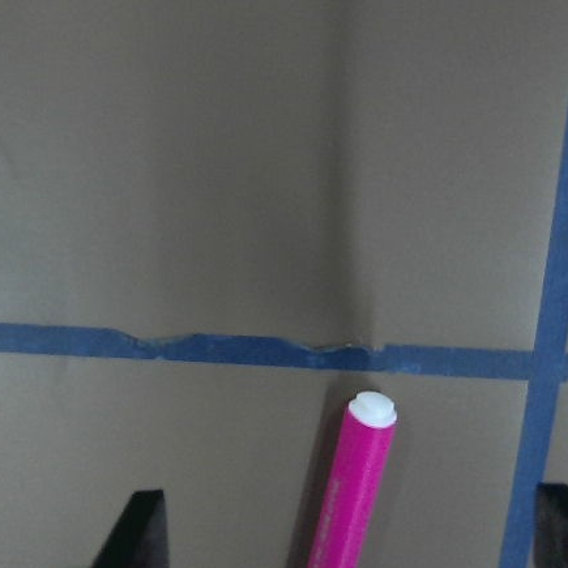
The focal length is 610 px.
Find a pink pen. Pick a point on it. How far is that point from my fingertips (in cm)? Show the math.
Where the fingertips would meet: at (346, 500), depth ~ 16.0 cm
Pink pen: at (367, 431), depth ~ 18.6 cm
Forward = object depth - fingertip depth = 18.6 - 16.0 = 2.6 cm
Right of the fingertips ~ 0.8 cm
Down from the fingertips ~ -1.2 cm
Total distance = sqrt(forward**2 + right**2 + down**2) = sqrt(2.6**2 + 0.8**2 + (-1.2)**2) = 3.0 cm
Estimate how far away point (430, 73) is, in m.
0.170
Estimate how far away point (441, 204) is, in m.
0.180
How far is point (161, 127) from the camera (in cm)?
17.6
